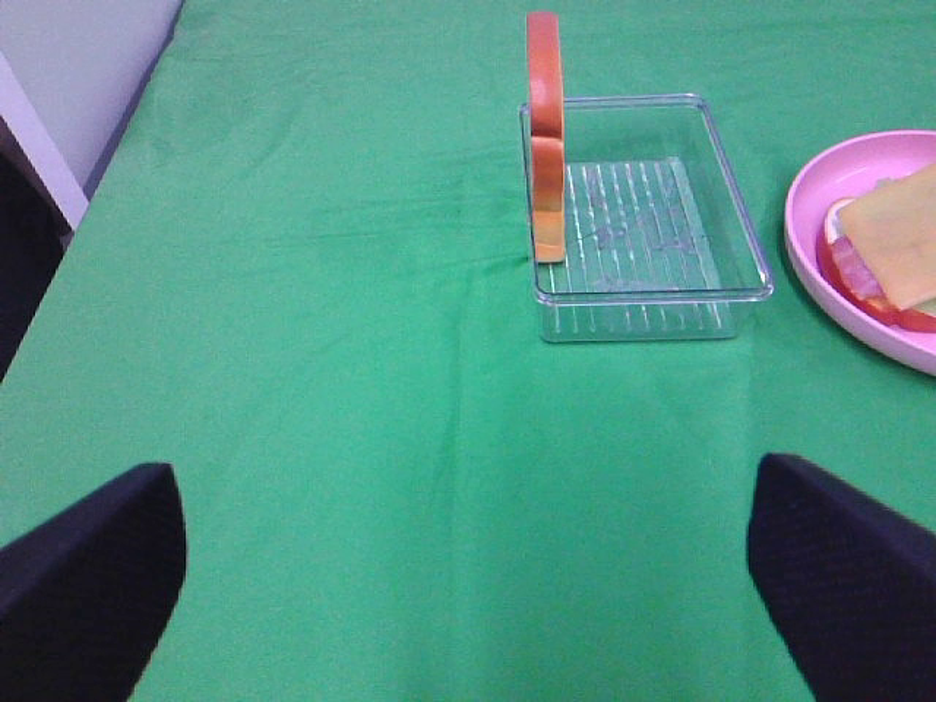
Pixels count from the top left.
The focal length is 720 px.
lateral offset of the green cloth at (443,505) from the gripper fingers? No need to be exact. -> 8 mm left
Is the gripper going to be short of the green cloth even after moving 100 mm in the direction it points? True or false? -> true
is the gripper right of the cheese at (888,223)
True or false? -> false
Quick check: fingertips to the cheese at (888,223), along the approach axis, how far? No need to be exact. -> approximately 341 mm
